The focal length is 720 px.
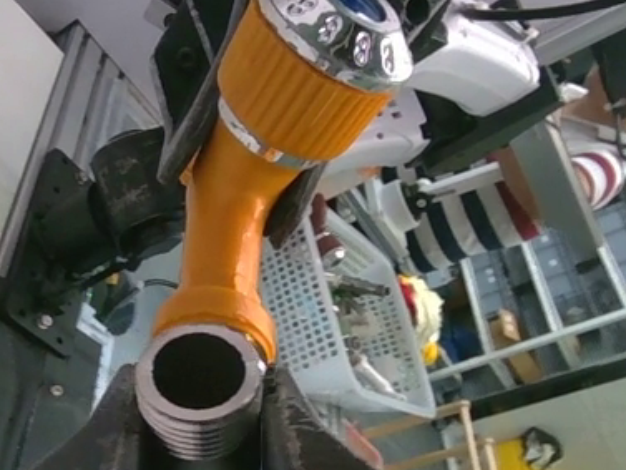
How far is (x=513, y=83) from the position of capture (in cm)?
52.3

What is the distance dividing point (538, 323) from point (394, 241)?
3.089 m

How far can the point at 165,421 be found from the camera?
11.3 centimetres

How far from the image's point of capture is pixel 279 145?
16.3cm

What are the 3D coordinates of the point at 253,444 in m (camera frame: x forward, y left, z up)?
(0.122, 0.011, -0.037)

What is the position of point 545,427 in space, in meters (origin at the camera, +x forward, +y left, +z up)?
(4.375, -1.365, -1.153)

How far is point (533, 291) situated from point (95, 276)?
13.753ft

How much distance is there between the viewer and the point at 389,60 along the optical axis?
6.30 inches

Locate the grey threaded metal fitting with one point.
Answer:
[201,399]

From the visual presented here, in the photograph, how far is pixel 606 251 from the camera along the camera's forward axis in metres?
4.408

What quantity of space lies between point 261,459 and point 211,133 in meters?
0.084

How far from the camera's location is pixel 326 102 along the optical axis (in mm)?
156

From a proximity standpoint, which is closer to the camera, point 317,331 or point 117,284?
point 117,284

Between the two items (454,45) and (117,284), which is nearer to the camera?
(454,45)

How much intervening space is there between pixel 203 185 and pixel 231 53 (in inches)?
1.28

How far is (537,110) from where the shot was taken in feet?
1.819

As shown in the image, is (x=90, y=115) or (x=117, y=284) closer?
(x=117, y=284)

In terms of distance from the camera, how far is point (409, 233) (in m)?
1.673
